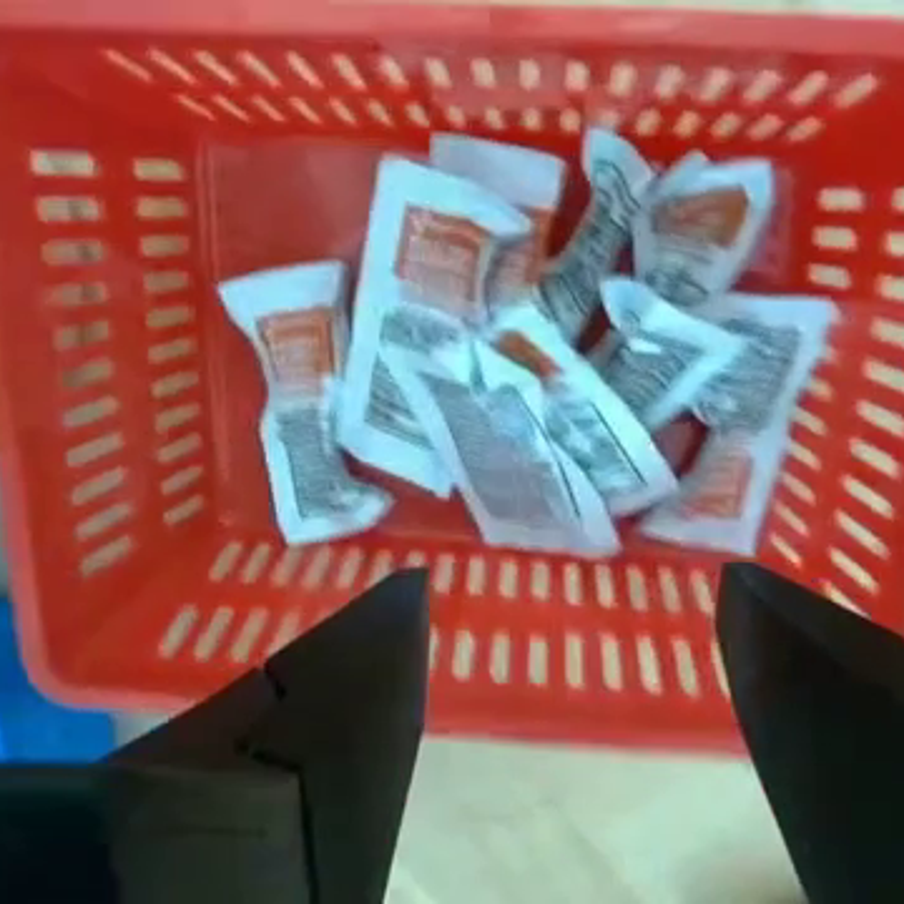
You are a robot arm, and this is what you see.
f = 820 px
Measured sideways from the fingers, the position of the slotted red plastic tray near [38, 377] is 85 mm left.
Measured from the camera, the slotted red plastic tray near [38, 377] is 133 mm away.
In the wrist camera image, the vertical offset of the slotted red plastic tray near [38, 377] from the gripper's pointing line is 21 mm up.
